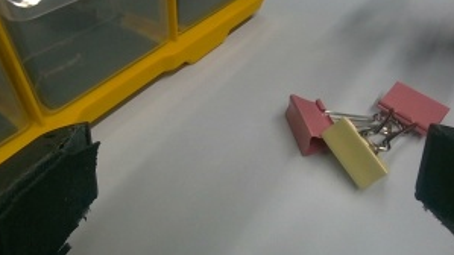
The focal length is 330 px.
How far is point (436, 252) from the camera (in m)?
0.180
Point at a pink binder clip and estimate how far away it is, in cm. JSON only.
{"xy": [310, 120], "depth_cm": 22.3}
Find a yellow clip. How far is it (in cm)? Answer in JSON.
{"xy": [366, 167], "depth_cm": 19.6}
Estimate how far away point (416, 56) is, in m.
0.323
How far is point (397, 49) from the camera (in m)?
0.332
